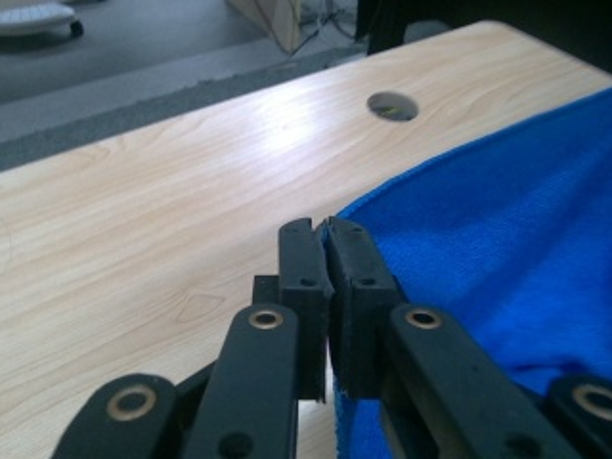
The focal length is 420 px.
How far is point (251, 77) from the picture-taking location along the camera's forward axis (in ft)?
4.794

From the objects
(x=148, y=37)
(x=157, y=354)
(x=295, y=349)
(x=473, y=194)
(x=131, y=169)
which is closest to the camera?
(x=295, y=349)

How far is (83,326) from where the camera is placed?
0.232m

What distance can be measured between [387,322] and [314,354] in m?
0.017

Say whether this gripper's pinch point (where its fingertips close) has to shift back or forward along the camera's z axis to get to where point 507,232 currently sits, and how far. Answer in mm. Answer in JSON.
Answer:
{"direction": "forward", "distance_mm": 86}

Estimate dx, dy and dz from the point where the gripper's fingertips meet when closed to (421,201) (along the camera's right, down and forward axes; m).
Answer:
(0.044, -0.018, 0.054)

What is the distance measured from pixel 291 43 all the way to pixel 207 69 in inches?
14.07

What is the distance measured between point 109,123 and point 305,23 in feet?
3.167

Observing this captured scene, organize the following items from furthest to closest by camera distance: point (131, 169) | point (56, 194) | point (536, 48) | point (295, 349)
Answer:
point (536, 48) > point (131, 169) > point (56, 194) > point (295, 349)

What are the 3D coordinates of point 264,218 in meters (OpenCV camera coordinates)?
(-0.030, -0.007, 0.297)

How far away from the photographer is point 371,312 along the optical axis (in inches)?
3.07

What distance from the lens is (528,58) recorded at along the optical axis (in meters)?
0.485

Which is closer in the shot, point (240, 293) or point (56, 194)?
point (240, 293)

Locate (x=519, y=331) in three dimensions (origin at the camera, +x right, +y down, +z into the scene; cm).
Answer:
(11.4, 5.5, 23.1)

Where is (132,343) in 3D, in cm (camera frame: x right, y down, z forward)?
(-9.8, 6.5, 22.9)

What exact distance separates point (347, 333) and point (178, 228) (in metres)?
0.227

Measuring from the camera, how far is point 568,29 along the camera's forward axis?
1073mm

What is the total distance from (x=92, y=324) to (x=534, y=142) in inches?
9.72

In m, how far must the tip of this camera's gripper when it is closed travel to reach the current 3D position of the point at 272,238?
0.175

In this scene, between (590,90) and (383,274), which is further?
(590,90)

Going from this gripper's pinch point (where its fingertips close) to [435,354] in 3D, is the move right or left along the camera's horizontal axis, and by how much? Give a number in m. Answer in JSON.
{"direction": "right", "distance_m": 0.017}

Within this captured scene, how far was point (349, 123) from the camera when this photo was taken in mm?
379

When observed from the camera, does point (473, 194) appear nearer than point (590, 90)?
Yes

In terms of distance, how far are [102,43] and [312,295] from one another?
5.923 ft

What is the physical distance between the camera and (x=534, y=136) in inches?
7.32

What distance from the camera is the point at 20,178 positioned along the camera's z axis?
0.301 meters

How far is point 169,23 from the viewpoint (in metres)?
1.671
